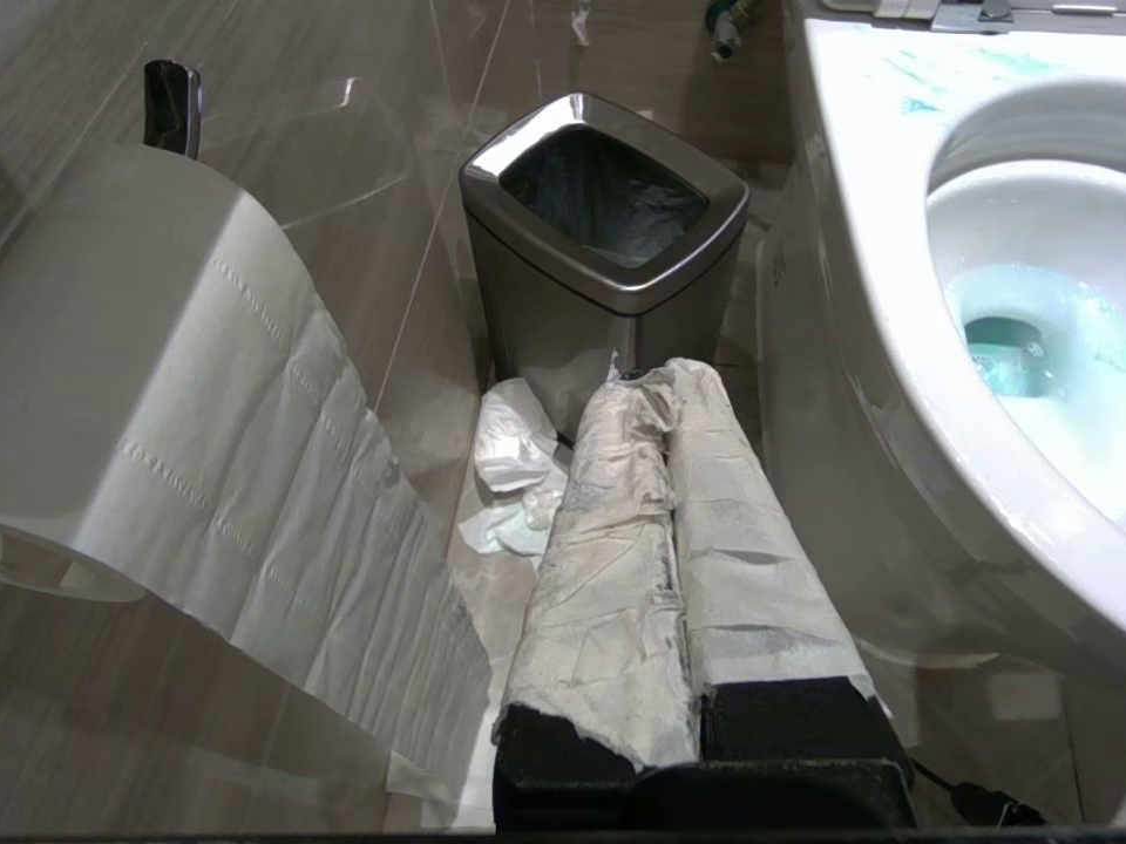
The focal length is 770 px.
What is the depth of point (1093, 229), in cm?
56.4
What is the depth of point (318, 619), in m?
0.263
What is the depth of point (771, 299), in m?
0.884
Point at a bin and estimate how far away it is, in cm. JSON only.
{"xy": [603, 206], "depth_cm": 71.4}
